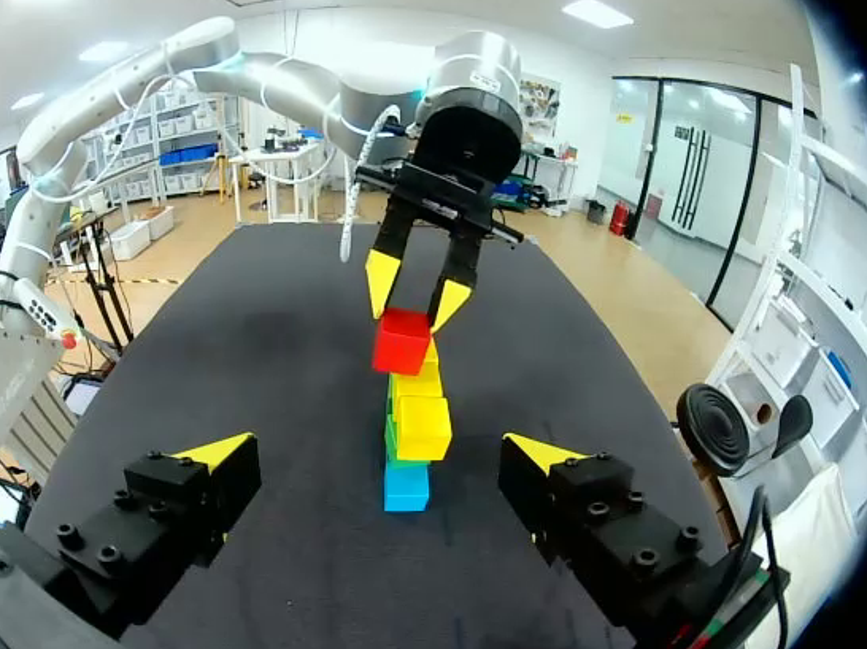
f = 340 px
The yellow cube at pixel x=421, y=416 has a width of 1.2in.
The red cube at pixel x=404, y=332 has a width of 1.2in.
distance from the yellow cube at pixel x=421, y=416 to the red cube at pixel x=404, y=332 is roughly 2.1in
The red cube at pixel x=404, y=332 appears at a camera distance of 7.9in.
